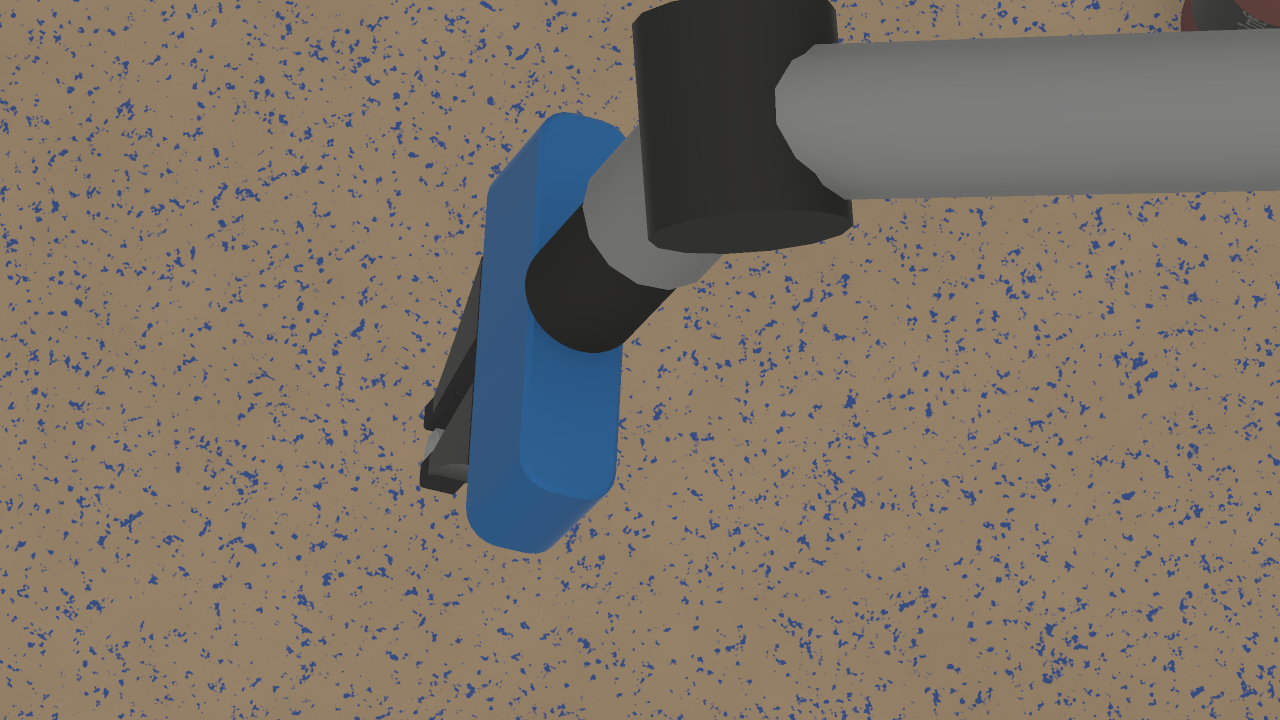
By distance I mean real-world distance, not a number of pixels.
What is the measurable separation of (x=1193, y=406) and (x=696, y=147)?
0.427 m

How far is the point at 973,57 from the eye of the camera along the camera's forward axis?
145.4 cm

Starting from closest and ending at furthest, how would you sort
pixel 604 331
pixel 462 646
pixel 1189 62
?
pixel 1189 62
pixel 604 331
pixel 462 646

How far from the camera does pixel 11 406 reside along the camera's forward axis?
184.7 centimetres

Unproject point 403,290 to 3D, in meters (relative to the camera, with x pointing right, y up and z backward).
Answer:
(-0.092, 0.027, -1.854)

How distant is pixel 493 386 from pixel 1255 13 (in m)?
0.332

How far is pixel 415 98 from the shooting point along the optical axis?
1.867 meters

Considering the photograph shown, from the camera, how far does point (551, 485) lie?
5.169ft

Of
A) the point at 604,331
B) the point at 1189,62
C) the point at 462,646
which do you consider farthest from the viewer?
the point at 462,646

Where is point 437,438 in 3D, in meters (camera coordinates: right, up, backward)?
(-0.072, -0.028, -1.709)

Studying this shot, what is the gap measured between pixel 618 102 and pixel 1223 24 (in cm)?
24.1

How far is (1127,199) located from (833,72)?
0.410 m

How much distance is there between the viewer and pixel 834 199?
148.0 centimetres

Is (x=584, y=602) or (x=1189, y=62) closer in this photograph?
(x=1189, y=62)

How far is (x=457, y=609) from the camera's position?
6.010ft

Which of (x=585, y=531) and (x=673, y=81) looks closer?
(x=673, y=81)

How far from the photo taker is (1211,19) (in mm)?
1798

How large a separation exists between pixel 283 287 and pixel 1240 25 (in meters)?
0.382

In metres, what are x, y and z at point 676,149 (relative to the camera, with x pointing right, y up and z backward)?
(0.011, 0.065, -1.478)

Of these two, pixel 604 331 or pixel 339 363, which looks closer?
pixel 604 331

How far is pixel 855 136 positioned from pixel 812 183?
22 mm

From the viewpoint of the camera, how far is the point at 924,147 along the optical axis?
1.455 metres

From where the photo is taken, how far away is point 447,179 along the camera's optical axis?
73.27 inches
